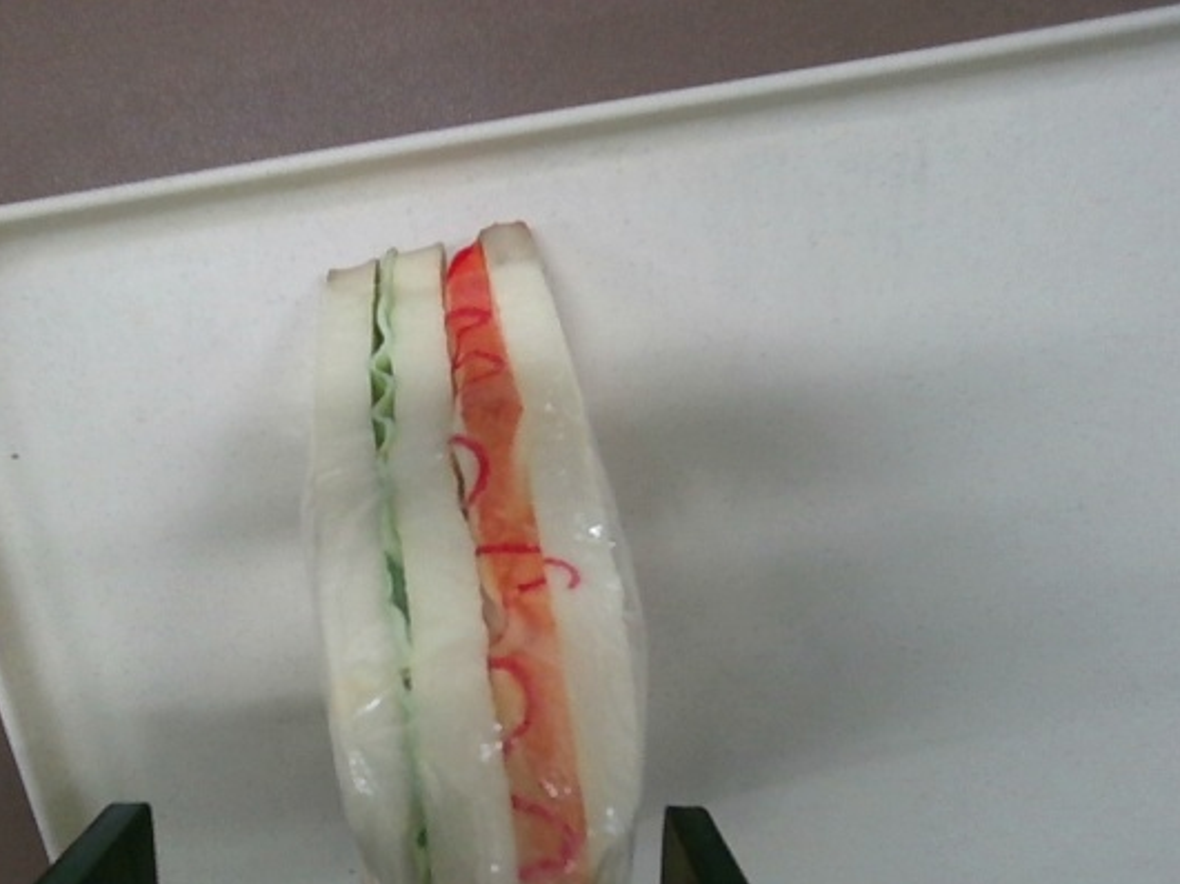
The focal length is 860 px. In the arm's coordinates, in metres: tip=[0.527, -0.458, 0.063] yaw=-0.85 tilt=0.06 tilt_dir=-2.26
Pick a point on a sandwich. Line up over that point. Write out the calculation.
Sandwich: at (476, 618)
Spot straight below the gripper: (415, 818)
Offset right in the image ~ 0.012 m
Offset up in the image ~ 0.045 m
Image right, in the arm's axes = (cos(yaw), sin(yaw)) = (cos(-0.85), sin(-0.85)) = (0.660, -0.751)
Image up, in the arm's axes = (-sin(yaw), cos(yaw)) = (0.751, 0.660)
Move = offset right * image right + offset up * image up = 0.012 * (0.660, -0.751) + 0.045 * (0.751, 0.660) = (0.042, 0.021) m
New position = tip + move = (0.527, -0.458) + (0.042, 0.021) = (0.569, -0.437) m
Distance to move = sqrt(0.042**2 + 0.021**2) = 0.047 m
Lined up to begin with (within 0.02 m)? 0.047 >= 0.02, so no
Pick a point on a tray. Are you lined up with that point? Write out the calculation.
Tray: at (872, 440)
Spot straight below the gripper: (415, 818)
Offset right in the image ~ 0.109 m
Offset up in the image ~ 0.063 m
Image right, in the arm's axes = (cos(yaw), sin(yaw)) = (cos(-0.85), sin(-0.85)) = (0.660, -0.751)
Image up, in the arm's axes = (-sin(yaw), cos(yaw)) = (0.751, 0.660)
Move = offset right * image right + offset up * image up = 0.109 * (0.660, -0.751) + 0.063 * (0.751, 0.660) = (0.119, -0.040) m
New position = tip + move = (0.527, -0.458) + (0.119, -0.040) = (0.646, -0.498) m
Distance to move = sqrt(0.119**2 + (-0.040)**2) = 0.126 m
Lined up (within 0.02 m)? 0.126 >= 0.02, so no
